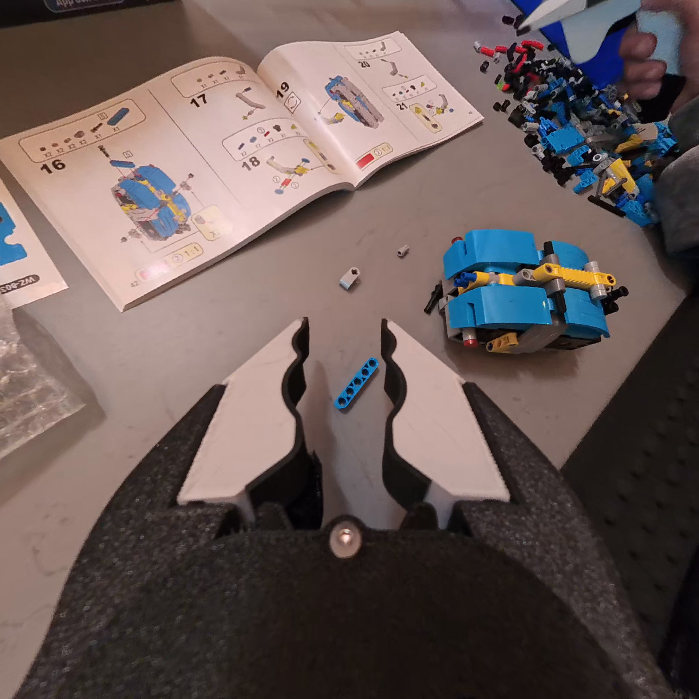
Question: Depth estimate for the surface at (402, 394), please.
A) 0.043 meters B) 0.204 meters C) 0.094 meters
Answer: C) 0.094 meters

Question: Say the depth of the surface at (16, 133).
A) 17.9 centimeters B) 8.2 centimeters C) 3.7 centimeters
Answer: A) 17.9 centimeters

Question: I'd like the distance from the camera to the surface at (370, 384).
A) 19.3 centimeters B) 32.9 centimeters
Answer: A) 19.3 centimeters

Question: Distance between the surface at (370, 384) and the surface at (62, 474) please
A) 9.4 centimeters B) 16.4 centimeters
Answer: B) 16.4 centimeters

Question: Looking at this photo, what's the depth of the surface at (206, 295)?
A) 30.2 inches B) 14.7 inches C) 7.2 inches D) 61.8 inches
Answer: C) 7.2 inches

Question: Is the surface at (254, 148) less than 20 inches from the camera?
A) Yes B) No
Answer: A) Yes

